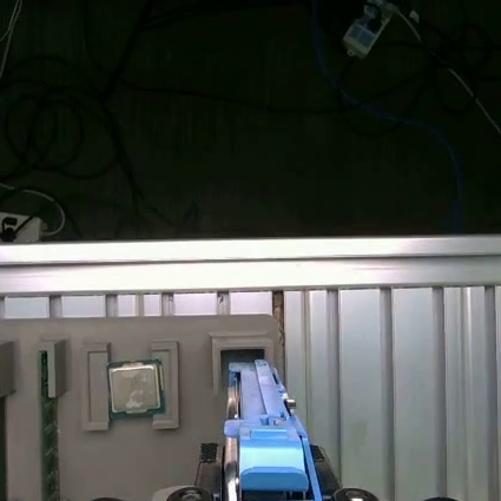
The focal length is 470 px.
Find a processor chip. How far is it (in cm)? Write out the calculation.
Location: (134, 388)
Endpoints: (133, 360), (137, 414)
Size in pixels = √((137 - 133)² + (414 - 360)²) = 54 px
Real size ≈ 3.7 cm
Depth = focal length · real size / size in pixels = 470 · 3.7 / 54 = 32.2 cm
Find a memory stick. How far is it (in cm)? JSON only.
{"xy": [46, 430], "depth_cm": 30.2}
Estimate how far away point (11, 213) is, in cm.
113.3
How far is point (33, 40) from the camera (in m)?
1.140
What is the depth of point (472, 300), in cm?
34.5
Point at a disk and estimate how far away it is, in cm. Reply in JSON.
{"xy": [262, 423], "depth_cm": 15.8}
